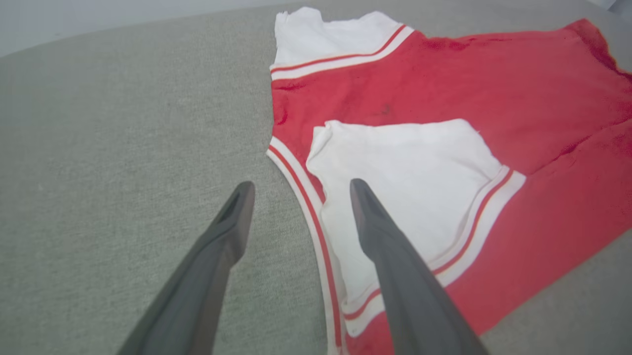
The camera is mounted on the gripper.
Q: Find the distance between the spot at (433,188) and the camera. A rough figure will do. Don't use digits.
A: Eighteen centimetres
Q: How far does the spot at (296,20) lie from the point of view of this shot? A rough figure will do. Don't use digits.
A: Twenty-nine centimetres
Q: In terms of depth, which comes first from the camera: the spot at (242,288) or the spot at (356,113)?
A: The spot at (242,288)
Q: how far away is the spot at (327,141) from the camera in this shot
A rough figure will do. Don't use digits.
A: Nineteen centimetres
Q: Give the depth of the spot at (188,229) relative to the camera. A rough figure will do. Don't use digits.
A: Sixteen centimetres
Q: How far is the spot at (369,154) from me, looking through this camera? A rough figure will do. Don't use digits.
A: Nineteen centimetres
